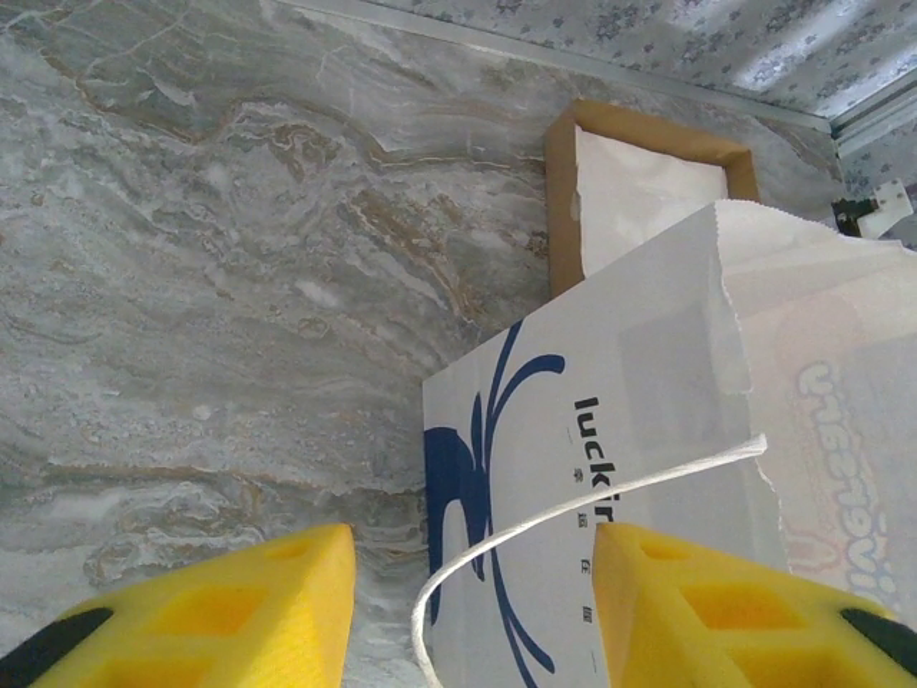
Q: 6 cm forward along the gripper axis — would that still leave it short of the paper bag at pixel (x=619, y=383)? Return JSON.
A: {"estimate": true}
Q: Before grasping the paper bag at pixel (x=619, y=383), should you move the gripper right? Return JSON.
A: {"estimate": true}
